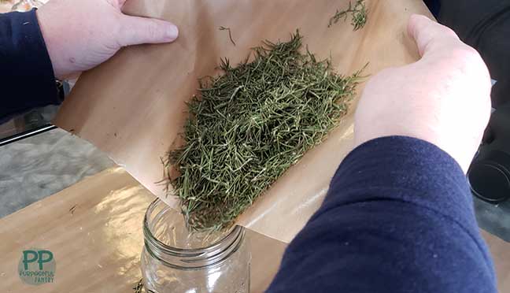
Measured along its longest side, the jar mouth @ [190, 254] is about 0.080 meters.
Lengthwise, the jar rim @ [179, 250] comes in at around 0.081 meters.
